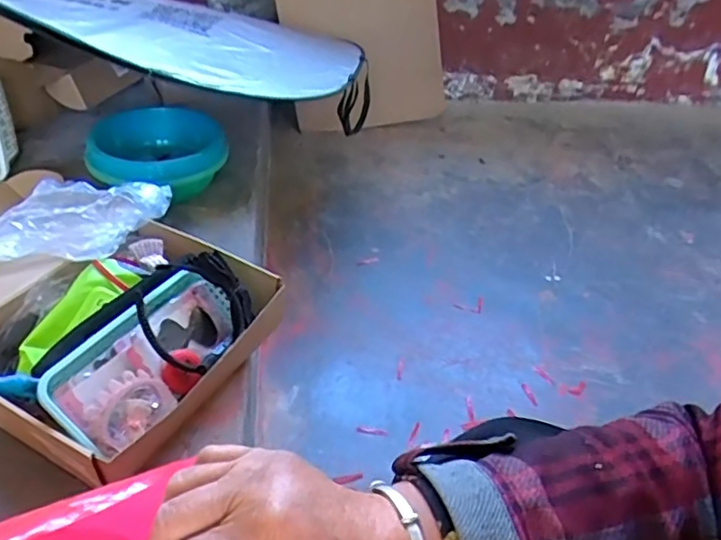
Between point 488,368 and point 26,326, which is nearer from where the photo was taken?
point 26,326

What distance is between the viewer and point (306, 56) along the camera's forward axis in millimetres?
1325

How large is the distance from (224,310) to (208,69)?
0.52 m

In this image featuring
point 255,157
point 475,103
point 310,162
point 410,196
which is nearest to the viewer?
point 255,157

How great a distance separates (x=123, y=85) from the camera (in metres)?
1.30

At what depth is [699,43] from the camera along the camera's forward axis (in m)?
1.80

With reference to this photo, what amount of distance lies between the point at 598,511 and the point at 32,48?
136.1 cm

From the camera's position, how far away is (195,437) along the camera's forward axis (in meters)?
0.73

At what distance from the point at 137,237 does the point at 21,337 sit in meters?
0.21

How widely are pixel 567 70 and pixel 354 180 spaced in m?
0.88

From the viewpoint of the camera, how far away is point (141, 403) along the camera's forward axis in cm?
64.9

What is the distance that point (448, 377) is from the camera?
3.494 feet

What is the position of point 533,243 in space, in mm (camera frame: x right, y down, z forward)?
(399, -61, 1390)

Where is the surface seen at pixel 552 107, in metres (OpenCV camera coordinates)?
(0.632, -0.534, 1.986)

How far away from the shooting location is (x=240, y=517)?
9.20 inches

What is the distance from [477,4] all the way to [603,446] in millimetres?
1913

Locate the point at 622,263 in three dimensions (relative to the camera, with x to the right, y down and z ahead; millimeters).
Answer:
(593, -15, 1369)

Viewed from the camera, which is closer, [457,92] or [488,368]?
[488,368]

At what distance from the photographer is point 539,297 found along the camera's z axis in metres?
1.25

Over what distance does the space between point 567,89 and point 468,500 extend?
1999 mm

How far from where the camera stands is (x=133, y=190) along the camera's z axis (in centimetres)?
88.0

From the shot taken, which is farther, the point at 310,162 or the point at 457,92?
the point at 457,92

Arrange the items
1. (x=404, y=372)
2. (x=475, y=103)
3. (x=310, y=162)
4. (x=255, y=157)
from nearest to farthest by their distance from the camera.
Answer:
1. (x=404, y=372)
2. (x=255, y=157)
3. (x=310, y=162)
4. (x=475, y=103)
